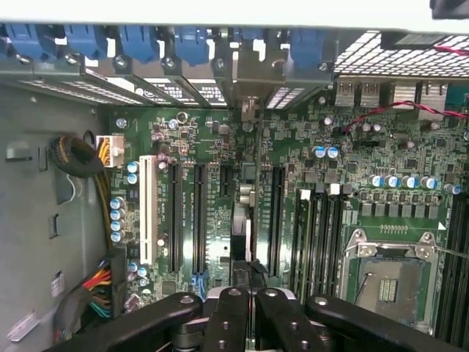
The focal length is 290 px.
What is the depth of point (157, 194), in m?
0.23
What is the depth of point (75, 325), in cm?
18.4
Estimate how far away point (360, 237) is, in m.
0.23
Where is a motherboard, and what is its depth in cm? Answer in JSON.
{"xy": [344, 214], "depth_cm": 23.2}
